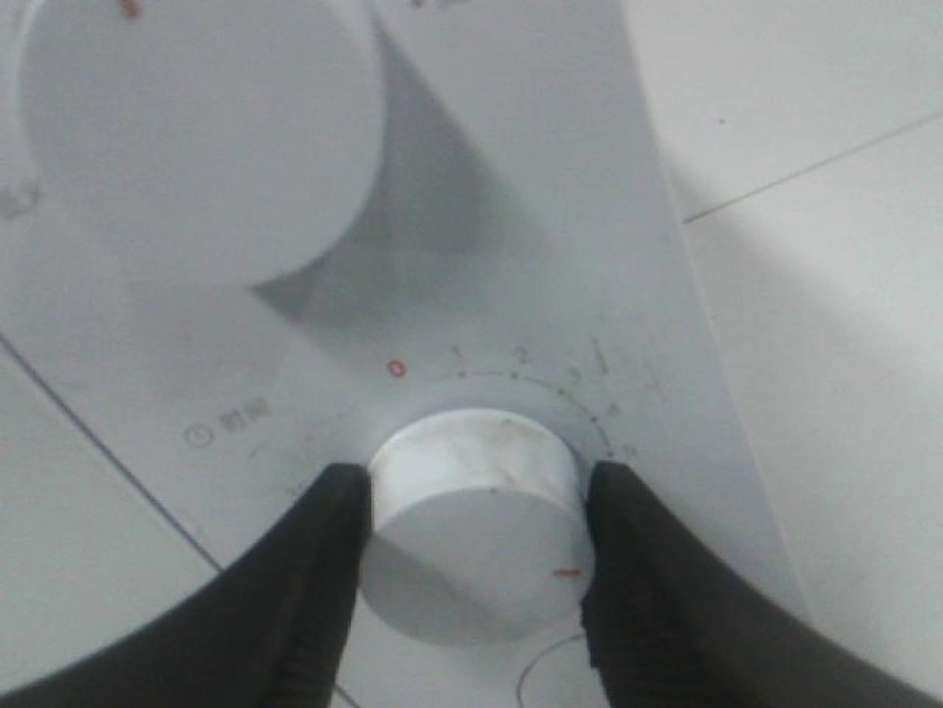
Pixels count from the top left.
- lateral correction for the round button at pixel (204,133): left
